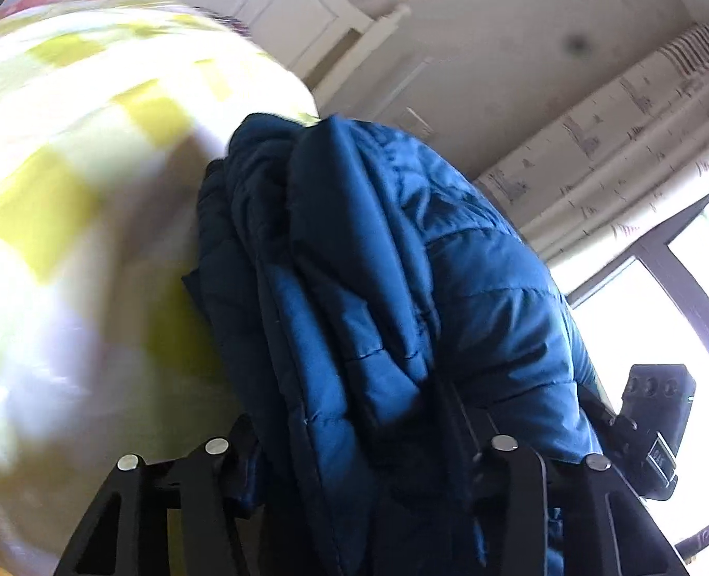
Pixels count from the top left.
lens-to-point at (448,371) distance: 0.109 metres
viewer distance to the point at (621,373): 0.841 metres
farther from camera (the point at (180,244) vs the point at (390,334)): the point at (180,244)
the point at (513,104) range from camera: 1.071 metres
proximity winner the point at (114,325) vs the point at (290,38): the point at (114,325)
direct distance the point at (513,104)–the point at (290,38): 0.918 metres
